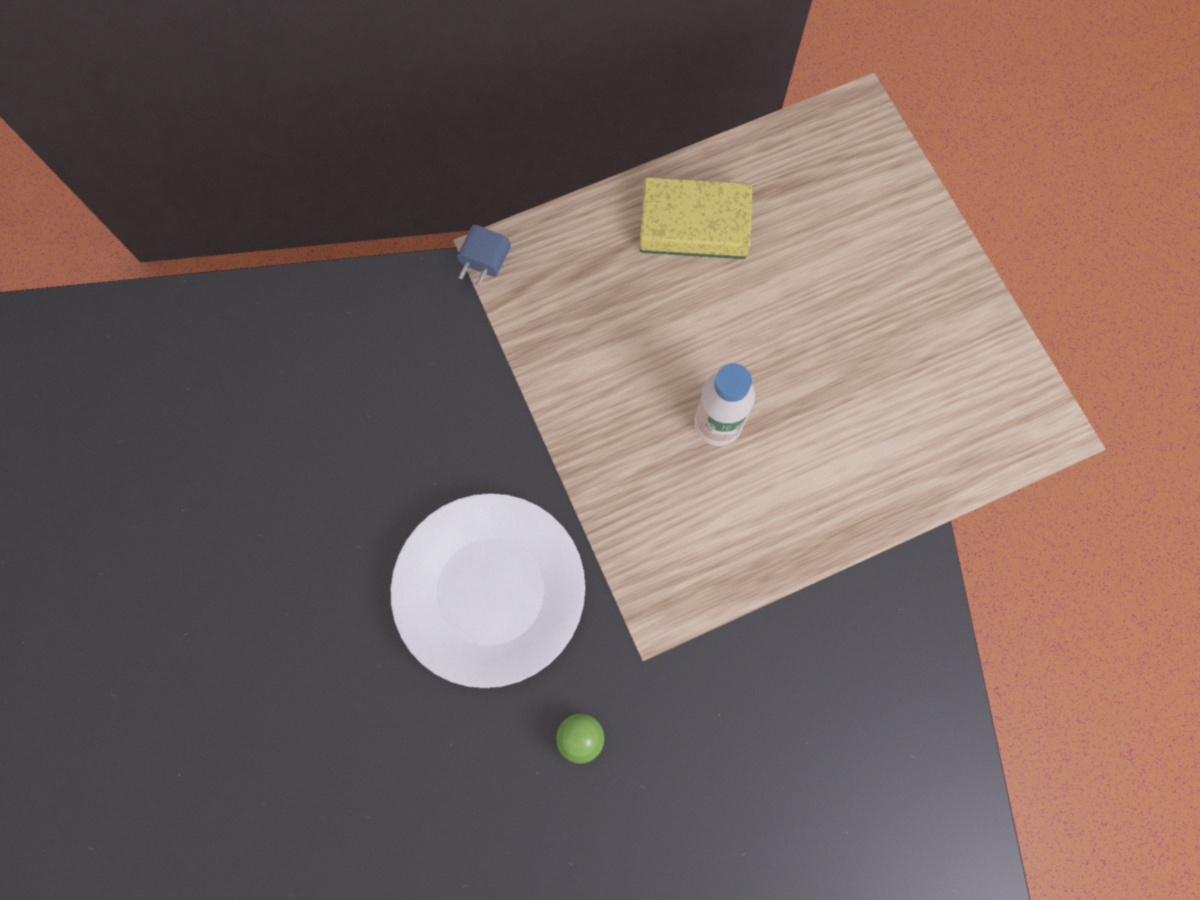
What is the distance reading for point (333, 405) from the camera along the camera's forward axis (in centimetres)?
94.6

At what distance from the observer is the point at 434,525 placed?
0.894m

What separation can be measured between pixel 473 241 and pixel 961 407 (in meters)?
0.488

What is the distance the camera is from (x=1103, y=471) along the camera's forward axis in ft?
5.070

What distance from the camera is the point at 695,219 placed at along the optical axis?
96.4 centimetres

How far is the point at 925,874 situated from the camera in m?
0.828

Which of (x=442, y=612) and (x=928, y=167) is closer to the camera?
(x=442, y=612)

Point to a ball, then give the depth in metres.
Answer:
(580, 738), 0.821 metres

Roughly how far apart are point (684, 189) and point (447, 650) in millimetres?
488

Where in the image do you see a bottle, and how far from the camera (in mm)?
(725, 404), 841 mm

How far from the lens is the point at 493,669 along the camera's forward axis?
2.827ft

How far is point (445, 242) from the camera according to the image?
1.661m

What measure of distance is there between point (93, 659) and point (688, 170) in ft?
2.365

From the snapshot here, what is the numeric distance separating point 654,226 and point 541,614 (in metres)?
0.382

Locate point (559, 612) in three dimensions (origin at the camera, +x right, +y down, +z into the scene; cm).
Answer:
(-3.5, 14.2, 87.7)

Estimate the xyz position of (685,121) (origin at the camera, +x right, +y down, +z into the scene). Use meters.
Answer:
(0.122, -0.470, 1.435)

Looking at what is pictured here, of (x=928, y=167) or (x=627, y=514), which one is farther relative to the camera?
(x=928, y=167)

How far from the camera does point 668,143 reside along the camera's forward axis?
1.484 metres
